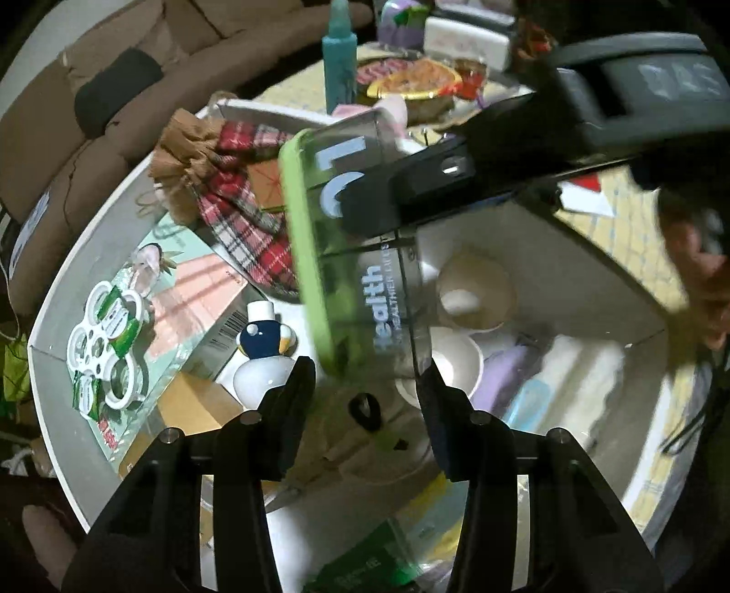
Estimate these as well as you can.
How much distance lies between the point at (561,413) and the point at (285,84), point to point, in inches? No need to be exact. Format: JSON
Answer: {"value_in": 22}
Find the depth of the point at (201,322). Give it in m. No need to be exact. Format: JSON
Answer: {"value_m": 0.17}
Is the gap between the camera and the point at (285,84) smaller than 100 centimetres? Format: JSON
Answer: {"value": true}
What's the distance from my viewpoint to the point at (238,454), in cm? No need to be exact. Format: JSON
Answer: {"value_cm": 6}
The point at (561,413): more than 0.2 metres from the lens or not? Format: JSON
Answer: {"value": false}
